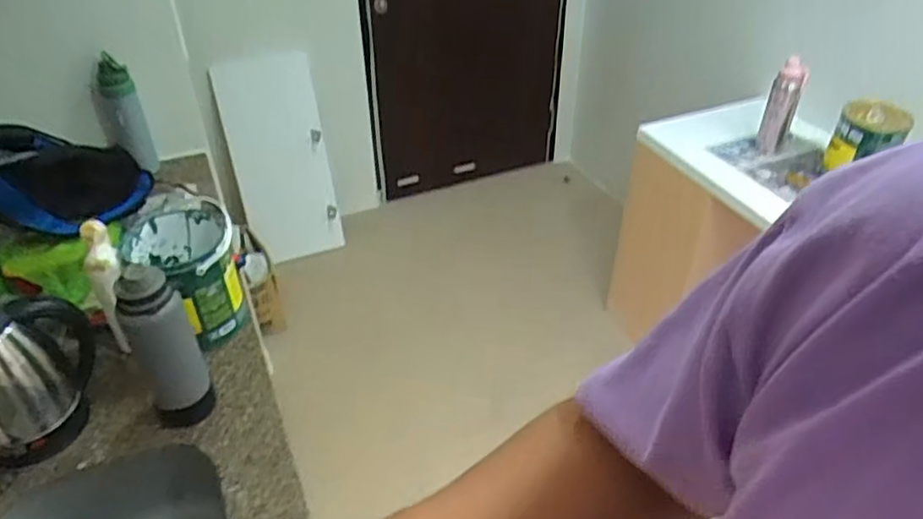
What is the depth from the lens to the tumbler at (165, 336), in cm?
100.5
